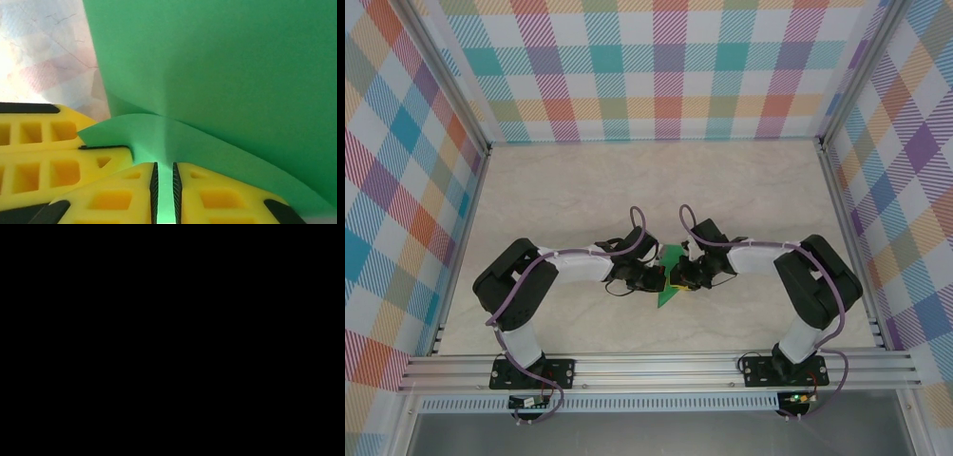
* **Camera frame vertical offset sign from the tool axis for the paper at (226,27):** Up
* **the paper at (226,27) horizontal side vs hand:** Right
